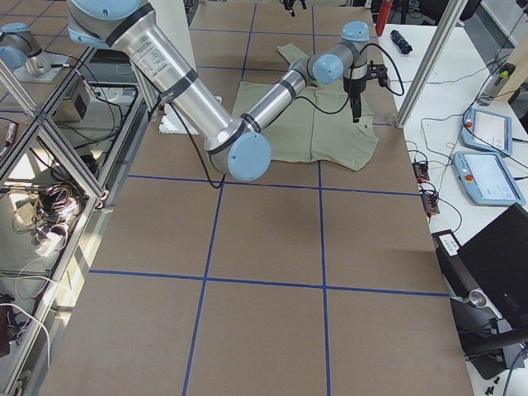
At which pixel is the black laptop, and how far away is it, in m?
(487, 277), 0.922 m
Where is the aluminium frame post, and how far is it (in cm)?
(435, 57), 113.6 cm
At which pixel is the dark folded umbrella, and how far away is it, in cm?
(405, 48), 196.9 cm
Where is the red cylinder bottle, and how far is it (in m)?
(384, 12), 1.992 m
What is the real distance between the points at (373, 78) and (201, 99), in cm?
58.0
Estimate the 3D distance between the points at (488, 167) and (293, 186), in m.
0.950
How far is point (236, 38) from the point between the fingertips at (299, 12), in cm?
43.2
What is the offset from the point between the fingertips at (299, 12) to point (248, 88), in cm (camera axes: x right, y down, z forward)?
-27.1, 43.3, -5.6
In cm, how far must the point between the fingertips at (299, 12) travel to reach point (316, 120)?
67.0
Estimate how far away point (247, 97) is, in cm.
156.3
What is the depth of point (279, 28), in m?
1.975
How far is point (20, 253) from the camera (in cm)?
185.0
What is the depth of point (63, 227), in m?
1.890
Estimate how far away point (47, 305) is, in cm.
168.0
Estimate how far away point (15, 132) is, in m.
1.436
